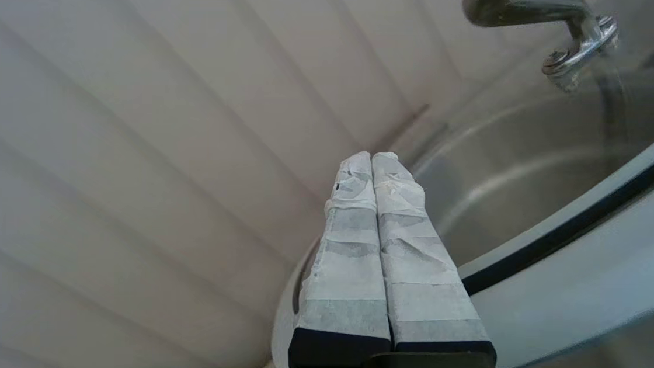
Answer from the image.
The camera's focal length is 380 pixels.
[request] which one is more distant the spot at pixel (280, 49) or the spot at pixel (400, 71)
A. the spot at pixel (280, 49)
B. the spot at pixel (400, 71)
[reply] B
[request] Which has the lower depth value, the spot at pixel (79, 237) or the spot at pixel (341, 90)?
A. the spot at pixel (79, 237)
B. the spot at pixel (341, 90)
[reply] A
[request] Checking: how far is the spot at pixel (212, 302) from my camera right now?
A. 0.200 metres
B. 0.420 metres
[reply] B
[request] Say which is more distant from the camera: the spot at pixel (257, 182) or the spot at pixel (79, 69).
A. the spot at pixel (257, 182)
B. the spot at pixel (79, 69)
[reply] A
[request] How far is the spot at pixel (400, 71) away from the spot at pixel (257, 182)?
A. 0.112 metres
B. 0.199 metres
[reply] B
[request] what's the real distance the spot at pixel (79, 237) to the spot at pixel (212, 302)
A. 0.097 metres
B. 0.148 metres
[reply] B
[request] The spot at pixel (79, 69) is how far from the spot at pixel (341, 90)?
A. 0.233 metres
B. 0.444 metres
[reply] A
